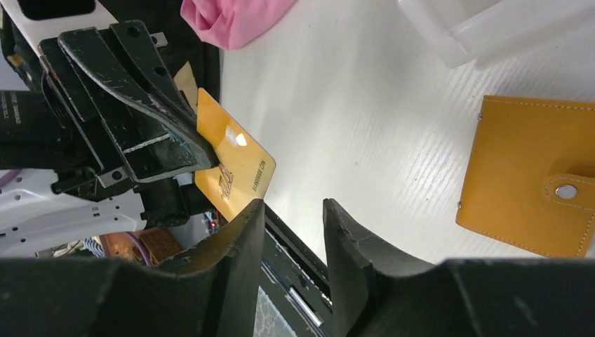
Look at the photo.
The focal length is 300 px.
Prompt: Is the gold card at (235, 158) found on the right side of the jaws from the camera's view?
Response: nope

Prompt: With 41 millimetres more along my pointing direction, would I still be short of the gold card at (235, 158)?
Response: nope

